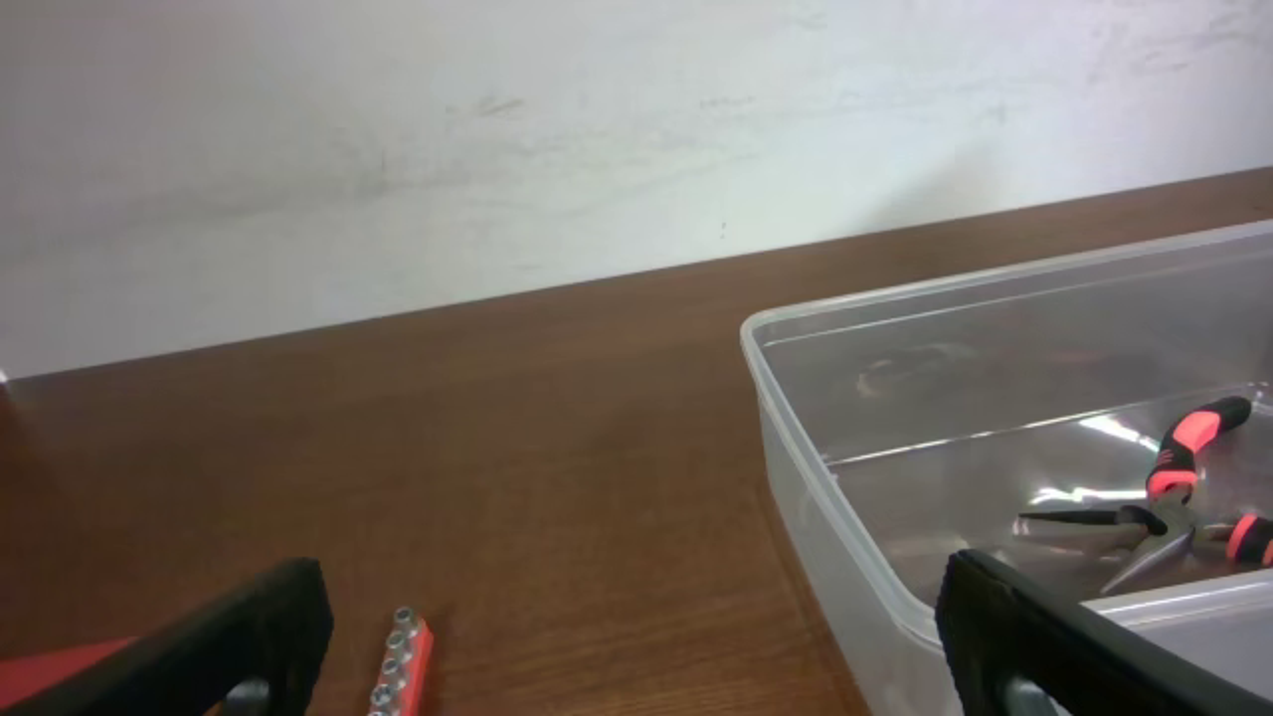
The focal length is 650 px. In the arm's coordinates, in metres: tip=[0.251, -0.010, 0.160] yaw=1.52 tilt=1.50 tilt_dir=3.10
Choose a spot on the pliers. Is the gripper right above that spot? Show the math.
Pliers: at (1160, 528)
Where the gripper would land: below the image
Offset right in the image ≈ 0.211 m
Offset up in the image ≈ 0.140 m
Image right, in the arm's axes = (cos(yaw), sin(yaw)) = (cos(1.52), sin(1.52)) = (0.051, 0.999)
Image up, in the arm's axes = (-sin(yaw), cos(yaw)) = (-0.999, 0.051)
Move = offset right × image right + offset up × image up = 0.211 × (0.051, 0.999) + 0.140 × (-0.999, 0.051) = (-0.129, 0.218) m
New position = tip + move = (0.251, -0.010) + (-0.129, 0.218) = (0.122, 0.208) m
Length of the move = √((-0.129)² + 0.218²) = 0.253 m
Lined up (within 0.02 m)? 0.253 ≥ 0.02, so no
